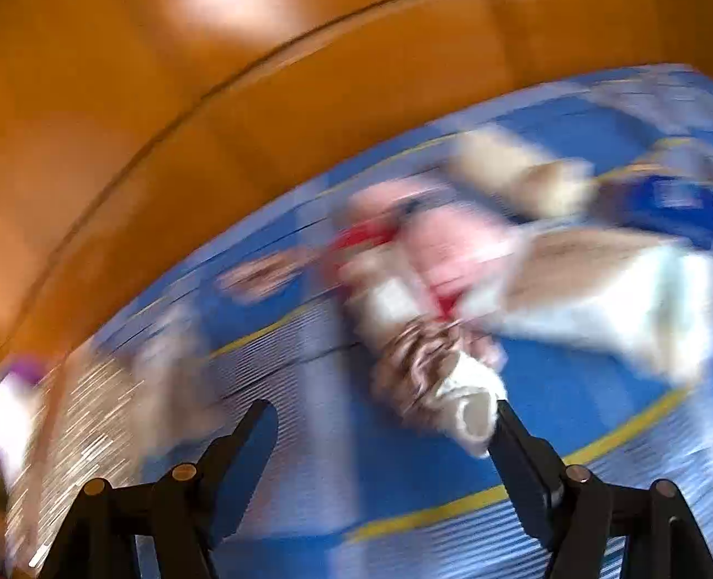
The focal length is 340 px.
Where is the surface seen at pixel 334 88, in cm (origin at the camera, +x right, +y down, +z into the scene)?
(-2.9, -23.5, 34.5)

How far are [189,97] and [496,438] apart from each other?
0.434 meters

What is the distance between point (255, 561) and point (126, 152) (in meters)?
0.461

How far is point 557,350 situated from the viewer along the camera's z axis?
14.1cm

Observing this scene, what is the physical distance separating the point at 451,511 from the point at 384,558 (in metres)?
0.036

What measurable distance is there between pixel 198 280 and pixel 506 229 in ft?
1.101

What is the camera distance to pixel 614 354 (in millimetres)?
123

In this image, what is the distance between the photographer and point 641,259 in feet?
0.370

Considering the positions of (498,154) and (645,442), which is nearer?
(645,442)

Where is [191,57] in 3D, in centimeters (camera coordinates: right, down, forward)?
(-19.2, -26.8, 28.8)

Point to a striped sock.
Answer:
[435, 383]

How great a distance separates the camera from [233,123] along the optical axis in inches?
14.02

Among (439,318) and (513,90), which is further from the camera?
(513,90)

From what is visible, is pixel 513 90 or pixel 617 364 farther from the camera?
pixel 513 90

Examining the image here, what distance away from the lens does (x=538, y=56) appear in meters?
0.320

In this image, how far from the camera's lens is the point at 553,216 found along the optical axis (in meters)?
0.188

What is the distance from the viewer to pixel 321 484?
0.493 feet

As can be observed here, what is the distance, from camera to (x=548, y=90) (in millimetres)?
314
